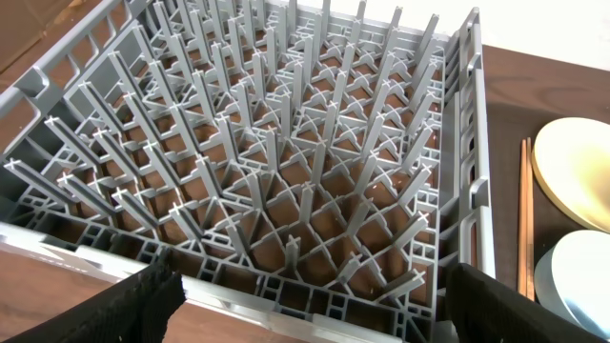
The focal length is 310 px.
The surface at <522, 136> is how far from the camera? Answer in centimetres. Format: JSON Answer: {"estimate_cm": 44.1}
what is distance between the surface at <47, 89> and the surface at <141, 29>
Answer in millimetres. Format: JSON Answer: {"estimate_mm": 148}
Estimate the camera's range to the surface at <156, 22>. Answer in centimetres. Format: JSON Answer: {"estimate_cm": 48.9}
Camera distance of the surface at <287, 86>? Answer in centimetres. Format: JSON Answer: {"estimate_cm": 45.3}
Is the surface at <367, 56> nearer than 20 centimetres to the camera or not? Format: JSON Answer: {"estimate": false}
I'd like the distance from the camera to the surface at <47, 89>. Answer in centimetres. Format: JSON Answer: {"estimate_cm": 34.3}
